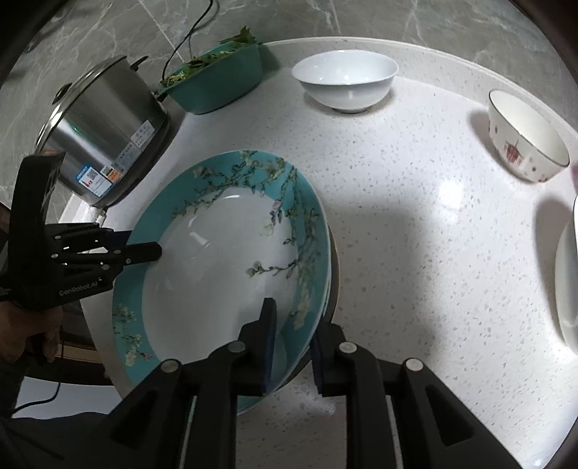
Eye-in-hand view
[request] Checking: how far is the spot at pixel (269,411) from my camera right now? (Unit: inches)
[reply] I'd estimate 4.8 inches.
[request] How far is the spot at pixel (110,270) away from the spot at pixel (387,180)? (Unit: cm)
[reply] ~23.5 centimeters
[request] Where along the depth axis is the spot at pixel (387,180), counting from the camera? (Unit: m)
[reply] That's 0.164 meters.
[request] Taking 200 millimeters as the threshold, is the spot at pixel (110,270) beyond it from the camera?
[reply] no
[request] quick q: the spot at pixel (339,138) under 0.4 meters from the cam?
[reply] yes
